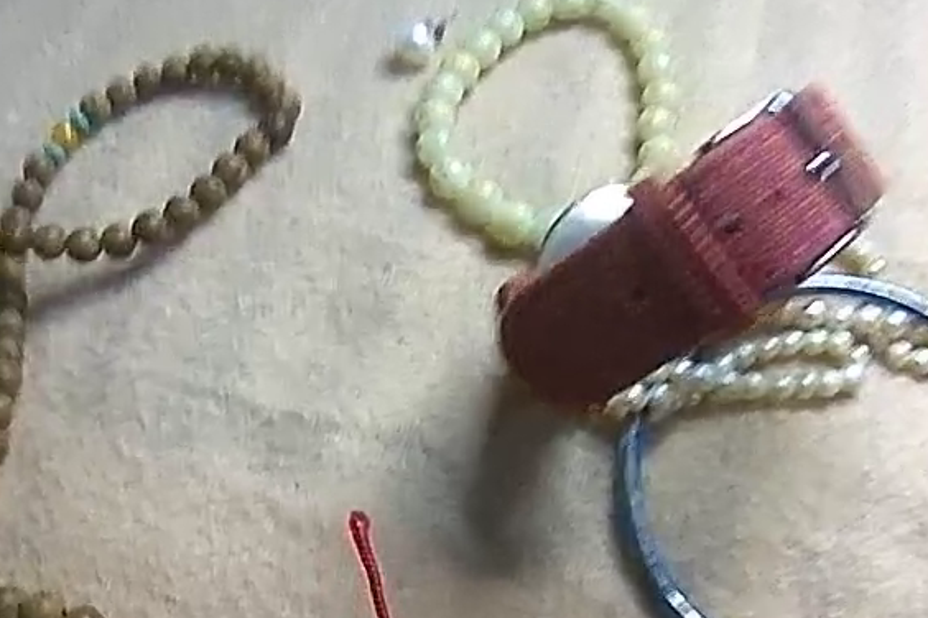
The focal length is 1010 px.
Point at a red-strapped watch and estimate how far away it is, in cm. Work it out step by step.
Location: (649, 272)
Edge pixels: (646, 181), (729, 333)
Span in pixels = √((729 − 646)² + (333 − 181)²) = 173 px
Physical span ≈ 2.0 cm
Distance from the camera = focal length × physical span / span in pixels = 1010 × 2.0 / 173 = 11.7 cm
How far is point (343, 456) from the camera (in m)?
0.160
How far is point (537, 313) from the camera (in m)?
0.122
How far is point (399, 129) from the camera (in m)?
0.190
